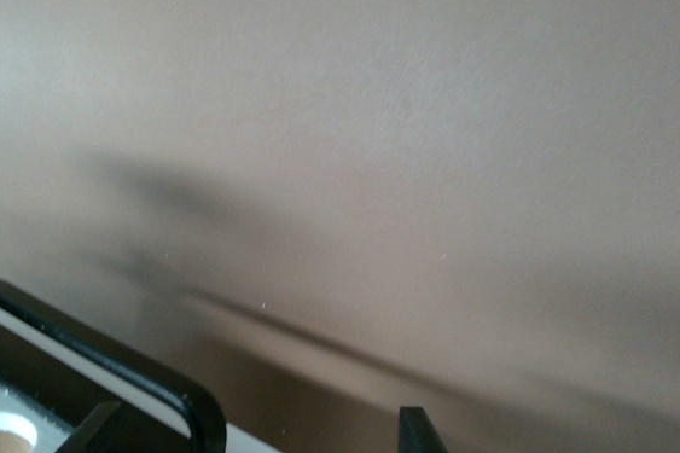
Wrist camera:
distance from fingertips to the handle @ [88, 347] in centimeters? Round it. Don't use digits.
eight centimetres
